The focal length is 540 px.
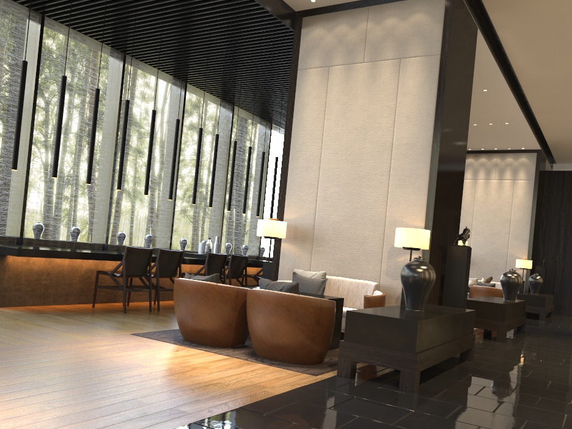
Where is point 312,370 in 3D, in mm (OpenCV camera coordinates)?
(215, 1255, 4299)

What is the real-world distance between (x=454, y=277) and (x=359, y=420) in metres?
3.85

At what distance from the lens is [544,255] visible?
644 inches

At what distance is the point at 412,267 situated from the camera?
186 inches

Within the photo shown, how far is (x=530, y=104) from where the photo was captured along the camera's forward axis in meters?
11.1

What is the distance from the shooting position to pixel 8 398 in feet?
9.42

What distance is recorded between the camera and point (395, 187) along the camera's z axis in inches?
255

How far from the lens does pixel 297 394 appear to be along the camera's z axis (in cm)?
348

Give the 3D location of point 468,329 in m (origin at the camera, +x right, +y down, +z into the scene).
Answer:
(1.81, 1.14, 5.30)

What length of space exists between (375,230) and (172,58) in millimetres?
4798

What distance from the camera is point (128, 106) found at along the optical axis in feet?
25.1

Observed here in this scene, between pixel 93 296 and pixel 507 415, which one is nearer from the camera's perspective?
pixel 507 415

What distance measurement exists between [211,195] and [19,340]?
5135 mm

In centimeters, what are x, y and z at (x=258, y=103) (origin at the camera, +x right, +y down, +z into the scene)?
(-57, -228, 1134)

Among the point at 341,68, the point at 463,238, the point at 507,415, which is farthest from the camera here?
the point at 341,68

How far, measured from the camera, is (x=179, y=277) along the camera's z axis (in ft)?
24.6

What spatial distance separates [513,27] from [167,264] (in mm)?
5860

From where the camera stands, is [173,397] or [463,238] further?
[463,238]

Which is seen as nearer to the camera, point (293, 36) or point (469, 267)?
point (469, 267)

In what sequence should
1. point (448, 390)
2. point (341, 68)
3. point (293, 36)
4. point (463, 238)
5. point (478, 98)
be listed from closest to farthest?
1. point (448, 390)
2. point (463, 238)
3. point (341, 68)
4. point (293, 36)
5. point (478, 98)

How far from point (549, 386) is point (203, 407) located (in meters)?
3.10

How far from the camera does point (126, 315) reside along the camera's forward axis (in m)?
6.41

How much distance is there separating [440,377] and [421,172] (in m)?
2.68
